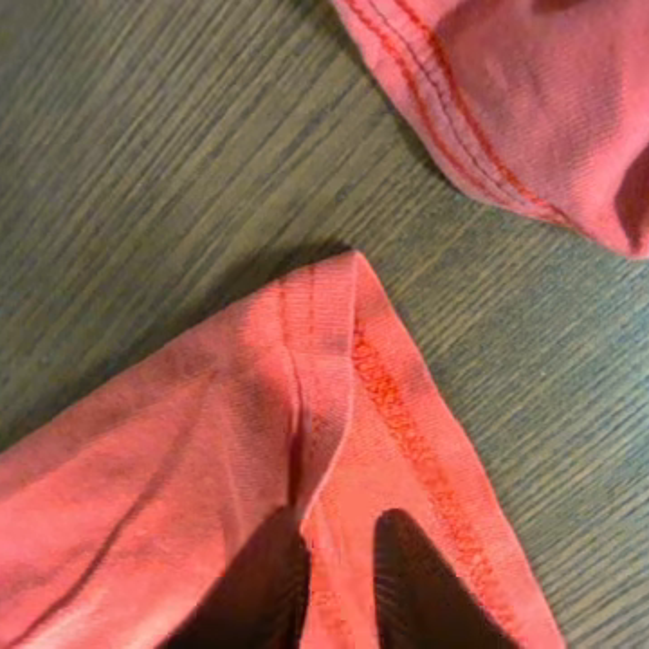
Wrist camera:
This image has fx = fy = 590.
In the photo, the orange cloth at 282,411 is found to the left of the gripper.
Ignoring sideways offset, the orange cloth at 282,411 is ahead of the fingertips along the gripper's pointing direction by 0.035 meters.
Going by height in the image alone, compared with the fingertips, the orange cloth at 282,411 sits higher.
